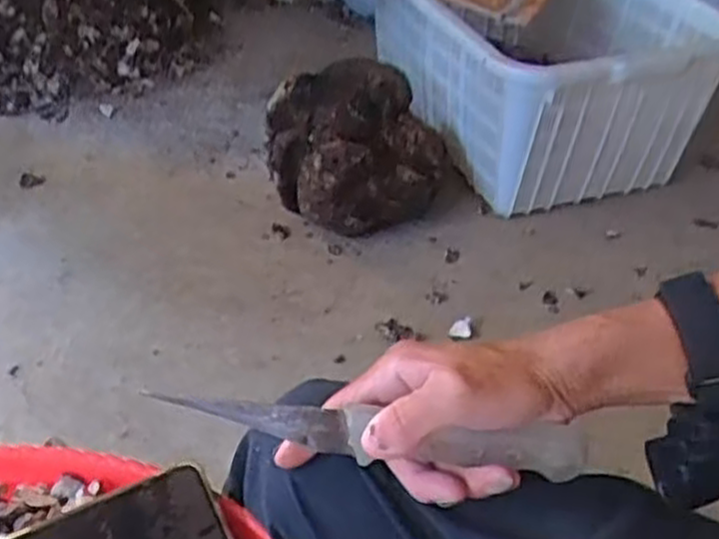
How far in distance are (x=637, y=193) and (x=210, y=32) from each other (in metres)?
0.985

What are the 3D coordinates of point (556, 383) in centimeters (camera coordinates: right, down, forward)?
(9.4, 5.5, 38.1)

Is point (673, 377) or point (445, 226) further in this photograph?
point (445, 226)

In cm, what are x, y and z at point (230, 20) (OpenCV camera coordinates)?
(-29.2, -56.3, 177.8)

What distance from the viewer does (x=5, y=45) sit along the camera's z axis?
4.953 ft

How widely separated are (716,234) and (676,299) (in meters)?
0.964

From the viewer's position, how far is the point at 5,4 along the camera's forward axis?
1.537 metres

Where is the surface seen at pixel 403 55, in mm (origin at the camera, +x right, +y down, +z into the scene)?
(80, -387, 1433)

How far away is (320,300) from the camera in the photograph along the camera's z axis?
1.088m

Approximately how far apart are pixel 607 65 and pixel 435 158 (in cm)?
28.4

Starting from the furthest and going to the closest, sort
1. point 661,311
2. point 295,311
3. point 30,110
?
point 30,110 → point 295,311 → point 661,311

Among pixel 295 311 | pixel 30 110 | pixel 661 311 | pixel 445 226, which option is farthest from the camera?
pixel 30 110

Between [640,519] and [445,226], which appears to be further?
[445,226]

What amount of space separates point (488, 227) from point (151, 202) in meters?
0.527

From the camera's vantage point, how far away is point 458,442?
1.255 feet

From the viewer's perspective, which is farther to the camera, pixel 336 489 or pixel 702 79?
pixel 702 79

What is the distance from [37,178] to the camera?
130.8cm

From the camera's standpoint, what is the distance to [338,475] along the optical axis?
1.324ft

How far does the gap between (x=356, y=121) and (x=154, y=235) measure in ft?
1.139

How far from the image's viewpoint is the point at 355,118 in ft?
3.893

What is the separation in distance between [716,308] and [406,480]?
0.549ft

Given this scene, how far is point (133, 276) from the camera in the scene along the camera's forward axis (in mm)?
1119

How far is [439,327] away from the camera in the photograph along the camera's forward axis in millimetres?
1101
